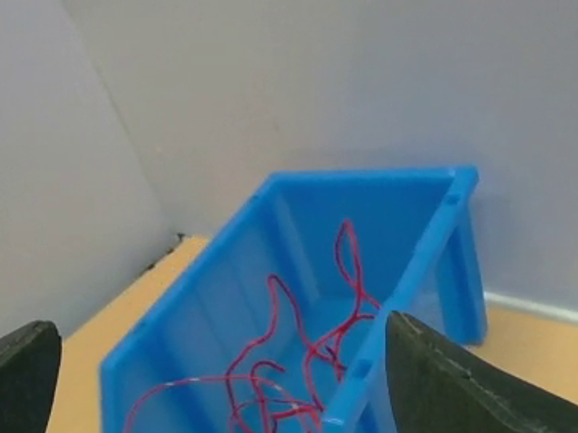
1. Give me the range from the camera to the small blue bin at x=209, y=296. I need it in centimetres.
It's about 39.6 centimetres away.
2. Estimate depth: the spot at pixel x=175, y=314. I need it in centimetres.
37.1 centimetres.
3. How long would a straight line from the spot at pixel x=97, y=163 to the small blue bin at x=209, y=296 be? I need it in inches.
It's about 12.0 inches.
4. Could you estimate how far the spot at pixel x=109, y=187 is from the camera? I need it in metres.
I'd say 0.653 metres.
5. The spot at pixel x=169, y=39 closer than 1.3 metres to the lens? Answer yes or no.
Yes.
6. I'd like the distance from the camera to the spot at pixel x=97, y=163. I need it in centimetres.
Maybe 64.0 centimetres.
